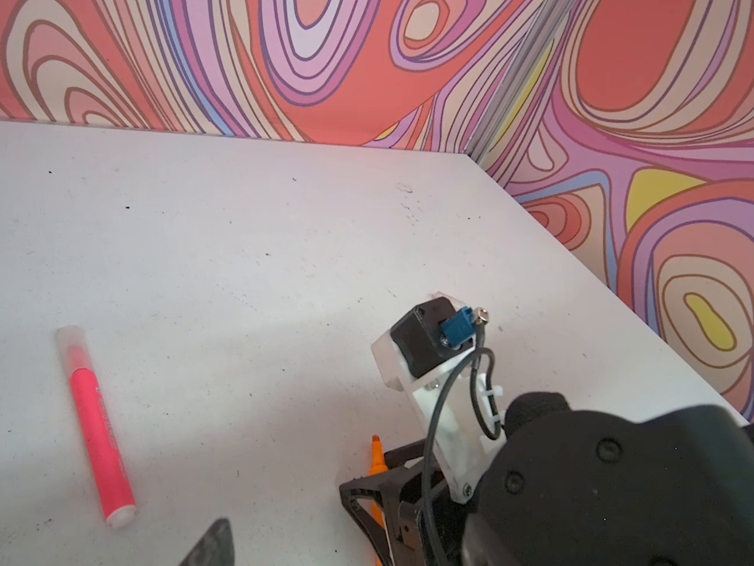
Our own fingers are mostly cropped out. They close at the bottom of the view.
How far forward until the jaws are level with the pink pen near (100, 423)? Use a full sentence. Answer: The pink pen near (100, 423) lies ahead of the gripper tips, along the gripper axis, by 13.0 cm.
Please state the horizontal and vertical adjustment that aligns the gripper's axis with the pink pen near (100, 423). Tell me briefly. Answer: The gripper should go 15.5 cm left and 7.8 cm down.
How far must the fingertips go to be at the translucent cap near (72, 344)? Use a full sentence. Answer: Measured from the fingertips, the translucent cap near (72, 344) is 26.7 cm away.
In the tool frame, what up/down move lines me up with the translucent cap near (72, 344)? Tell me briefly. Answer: The gripper should go 5.2 cm down.
